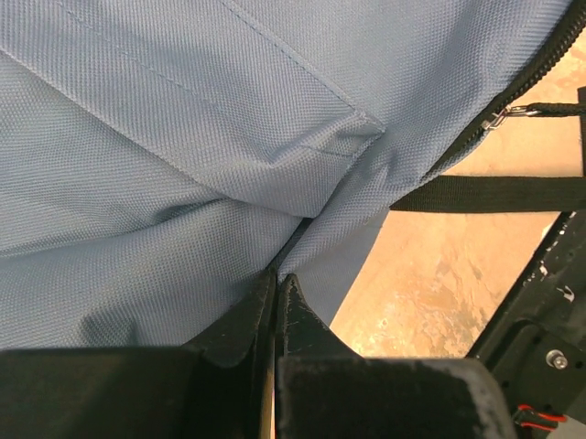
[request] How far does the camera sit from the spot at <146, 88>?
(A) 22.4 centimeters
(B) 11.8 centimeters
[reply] (B)
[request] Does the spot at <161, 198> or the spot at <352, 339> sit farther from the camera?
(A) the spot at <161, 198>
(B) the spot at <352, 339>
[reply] (B)
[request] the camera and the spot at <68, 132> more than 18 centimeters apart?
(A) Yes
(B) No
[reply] (B)
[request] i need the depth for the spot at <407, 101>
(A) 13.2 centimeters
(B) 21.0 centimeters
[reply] (A)
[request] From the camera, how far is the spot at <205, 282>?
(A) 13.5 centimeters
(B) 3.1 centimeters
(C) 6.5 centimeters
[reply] (A)
